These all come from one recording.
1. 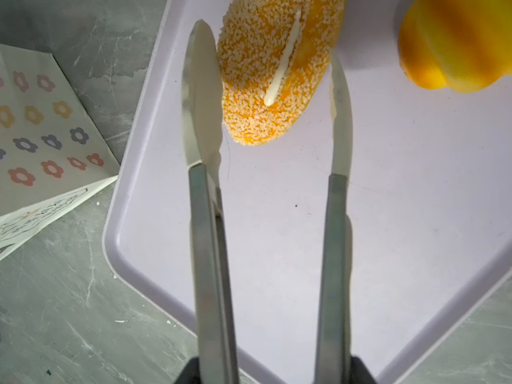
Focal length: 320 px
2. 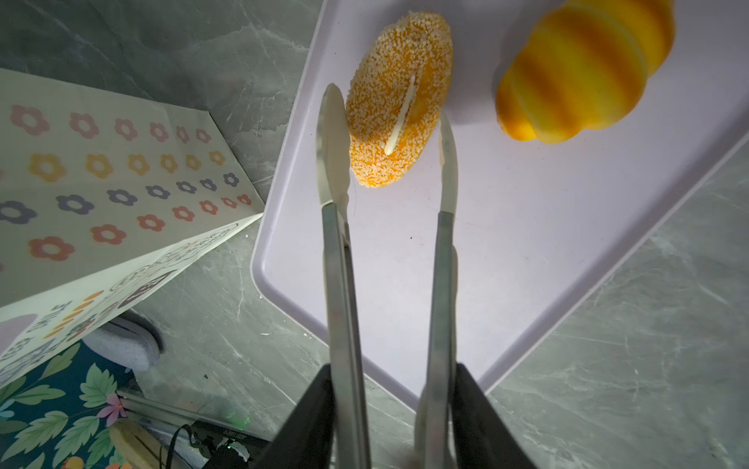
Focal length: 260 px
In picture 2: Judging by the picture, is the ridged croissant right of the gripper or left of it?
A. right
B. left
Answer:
A. right
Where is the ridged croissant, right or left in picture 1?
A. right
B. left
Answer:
A. right
